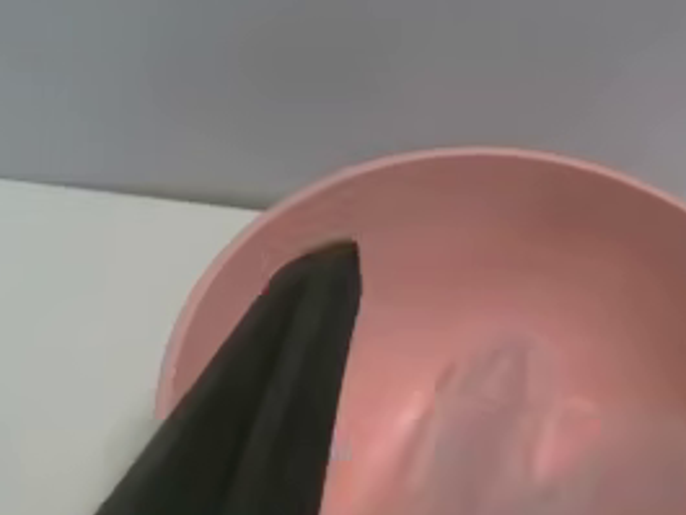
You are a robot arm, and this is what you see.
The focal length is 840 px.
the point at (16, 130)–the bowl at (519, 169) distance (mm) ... 177
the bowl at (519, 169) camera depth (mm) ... 228
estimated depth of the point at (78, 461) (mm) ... 251
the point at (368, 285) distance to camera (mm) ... 232
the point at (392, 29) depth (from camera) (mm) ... 254
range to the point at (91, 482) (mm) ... 247
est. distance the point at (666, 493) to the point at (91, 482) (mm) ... 158
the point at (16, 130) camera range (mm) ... 312
